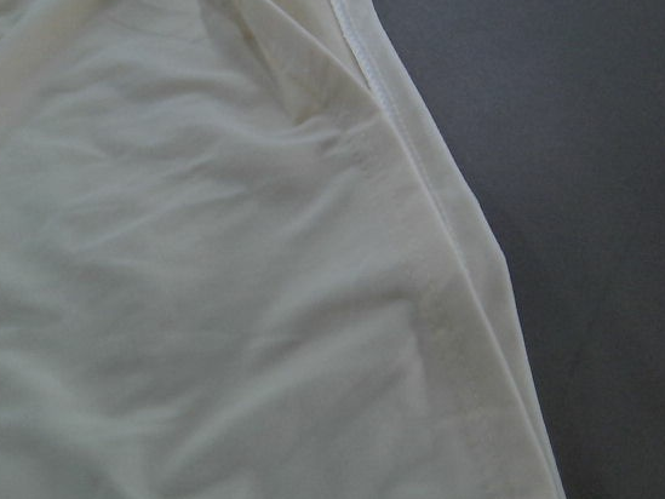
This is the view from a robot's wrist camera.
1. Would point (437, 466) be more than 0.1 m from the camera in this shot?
Yes.
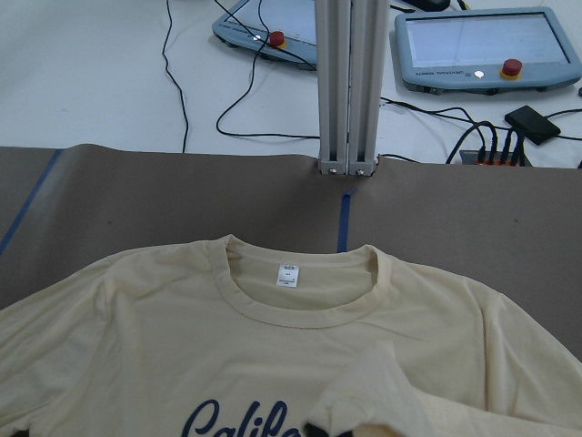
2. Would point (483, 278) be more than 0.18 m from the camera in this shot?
Yes.
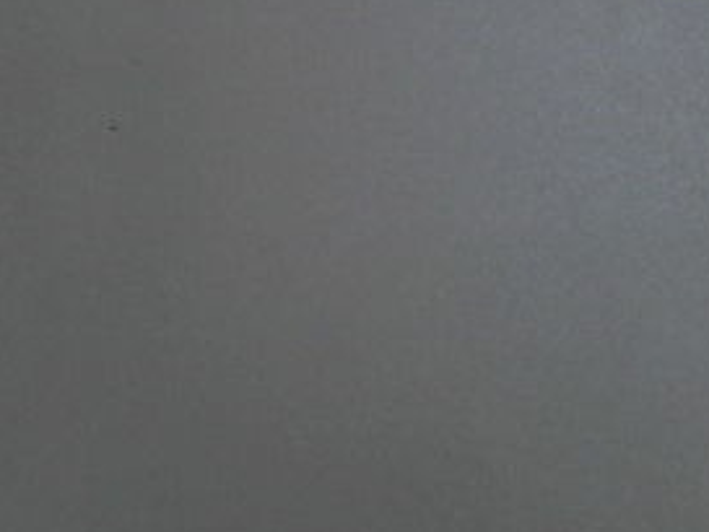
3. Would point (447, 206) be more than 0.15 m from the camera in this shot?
Yes.
